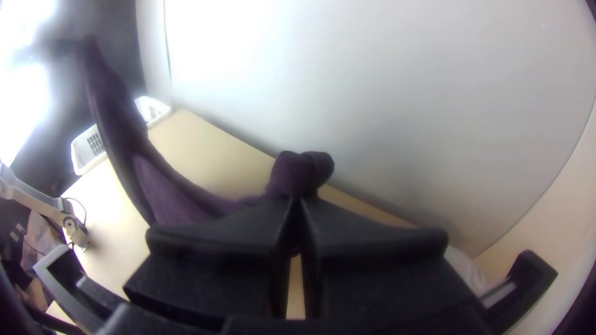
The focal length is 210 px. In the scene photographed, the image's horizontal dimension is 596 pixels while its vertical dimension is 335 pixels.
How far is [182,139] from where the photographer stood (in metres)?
0.731

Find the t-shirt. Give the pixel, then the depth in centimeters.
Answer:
(298, 172), 10.4 centimeters

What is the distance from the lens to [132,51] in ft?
3.853

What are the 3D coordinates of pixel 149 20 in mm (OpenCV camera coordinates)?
(-965, -791, 962)

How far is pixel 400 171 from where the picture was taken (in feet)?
1.998

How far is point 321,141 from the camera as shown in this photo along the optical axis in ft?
2.346

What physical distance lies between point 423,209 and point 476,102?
15.93 inches

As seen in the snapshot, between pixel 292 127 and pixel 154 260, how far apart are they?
72.5 cm

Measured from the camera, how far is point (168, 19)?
33.57 inches

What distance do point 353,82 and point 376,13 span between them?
0.665ft

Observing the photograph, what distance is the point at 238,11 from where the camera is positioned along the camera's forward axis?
24.57 inches

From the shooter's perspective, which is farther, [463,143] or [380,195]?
[380,195]

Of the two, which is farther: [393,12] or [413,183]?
[413,183]

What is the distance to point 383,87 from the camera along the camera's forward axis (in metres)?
0.518

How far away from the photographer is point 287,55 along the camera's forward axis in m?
0.623

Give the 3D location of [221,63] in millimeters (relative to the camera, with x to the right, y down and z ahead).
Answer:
(-316, -323, 793)

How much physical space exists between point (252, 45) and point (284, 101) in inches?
8.95
